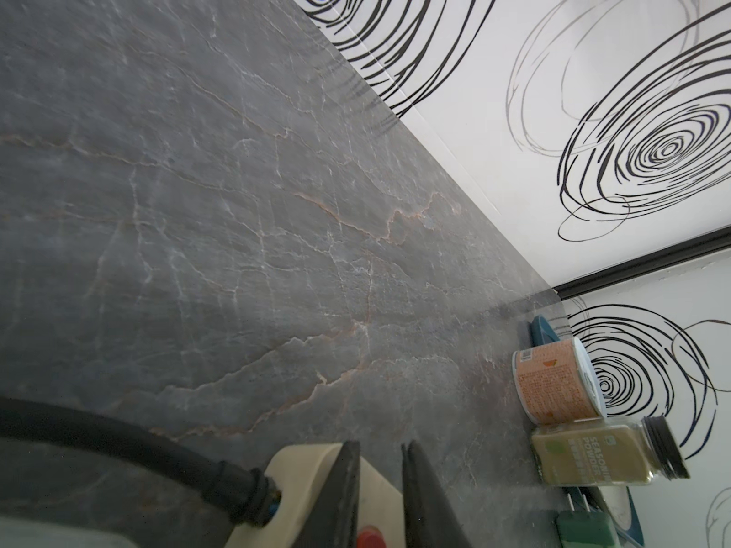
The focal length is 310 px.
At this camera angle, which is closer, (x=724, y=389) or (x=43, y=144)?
(x=43, y=144)

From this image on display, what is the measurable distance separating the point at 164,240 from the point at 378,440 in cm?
12.2

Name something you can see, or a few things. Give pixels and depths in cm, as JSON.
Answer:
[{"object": "cream power strip", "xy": [298, 474], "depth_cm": 9.3}, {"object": "seasoning jar", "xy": [596, 458], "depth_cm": 24.4}, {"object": "orange can", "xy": [554, 384], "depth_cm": 28.2}]

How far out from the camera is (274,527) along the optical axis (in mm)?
84

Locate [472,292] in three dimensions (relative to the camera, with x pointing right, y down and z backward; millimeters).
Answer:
(109, 18, -306)

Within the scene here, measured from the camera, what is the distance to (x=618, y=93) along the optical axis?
1.178ft

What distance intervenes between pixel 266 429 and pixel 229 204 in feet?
0.29

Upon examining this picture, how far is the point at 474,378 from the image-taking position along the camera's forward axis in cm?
24.5

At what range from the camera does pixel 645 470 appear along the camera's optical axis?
224mm

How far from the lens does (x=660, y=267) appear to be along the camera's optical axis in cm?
62.2

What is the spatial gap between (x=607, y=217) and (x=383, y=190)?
51.9 cm

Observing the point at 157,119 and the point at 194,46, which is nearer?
the point at 157,119

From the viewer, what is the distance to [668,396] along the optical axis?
1.848ft

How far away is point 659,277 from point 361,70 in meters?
0.74

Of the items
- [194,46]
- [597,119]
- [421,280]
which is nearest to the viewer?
[194,46]

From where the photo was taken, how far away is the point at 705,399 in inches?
20.78

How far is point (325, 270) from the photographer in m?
0.17

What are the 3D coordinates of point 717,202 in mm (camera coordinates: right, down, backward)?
(625, -119, -508)
